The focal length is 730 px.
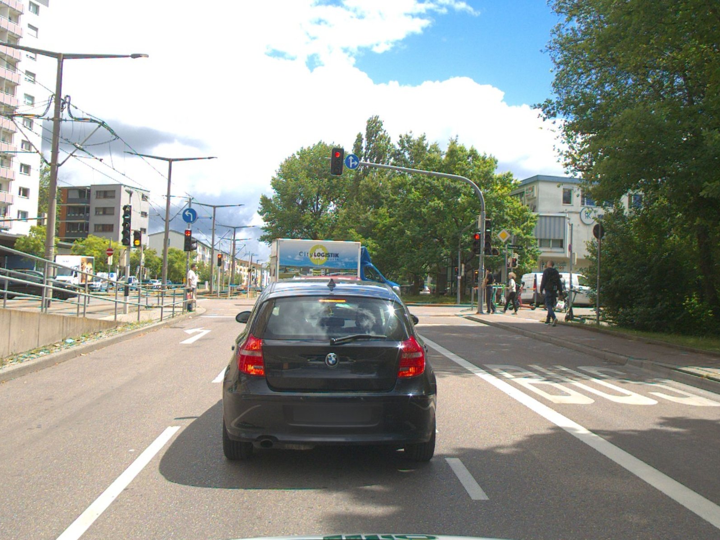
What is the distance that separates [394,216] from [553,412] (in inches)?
2379

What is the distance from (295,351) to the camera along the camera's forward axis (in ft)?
17.4

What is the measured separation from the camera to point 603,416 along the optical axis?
26.6 feet

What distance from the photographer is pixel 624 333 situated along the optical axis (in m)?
18.2

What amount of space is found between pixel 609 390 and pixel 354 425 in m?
5.92

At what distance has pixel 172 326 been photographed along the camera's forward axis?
805 inches

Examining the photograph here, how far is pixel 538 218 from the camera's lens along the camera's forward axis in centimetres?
6010

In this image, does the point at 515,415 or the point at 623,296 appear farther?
the point at 623,296

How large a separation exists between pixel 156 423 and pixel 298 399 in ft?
8.49

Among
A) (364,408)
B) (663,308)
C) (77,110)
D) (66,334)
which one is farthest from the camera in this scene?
(77,110)

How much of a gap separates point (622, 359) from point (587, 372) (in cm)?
213

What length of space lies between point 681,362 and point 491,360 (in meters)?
3.20

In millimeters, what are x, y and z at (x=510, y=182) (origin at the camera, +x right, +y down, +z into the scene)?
(12055, -6677, 58355)

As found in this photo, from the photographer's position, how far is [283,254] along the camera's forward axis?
37.4 metres

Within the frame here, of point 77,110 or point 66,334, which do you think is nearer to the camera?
point 66,334

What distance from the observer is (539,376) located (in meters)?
11.3

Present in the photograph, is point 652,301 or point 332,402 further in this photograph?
point 652,301

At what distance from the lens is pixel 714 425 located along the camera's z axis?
7679 millimetres

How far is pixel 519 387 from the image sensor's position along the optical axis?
10.1 meters

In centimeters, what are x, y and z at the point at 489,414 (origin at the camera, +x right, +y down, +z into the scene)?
(142, 151, 802)

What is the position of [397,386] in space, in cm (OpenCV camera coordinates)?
(27, 81, 532)

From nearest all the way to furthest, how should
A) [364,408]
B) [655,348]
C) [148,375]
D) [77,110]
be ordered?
[364,408], [148,375], [655,348], [77,110]

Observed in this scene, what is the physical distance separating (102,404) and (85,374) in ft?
8.98
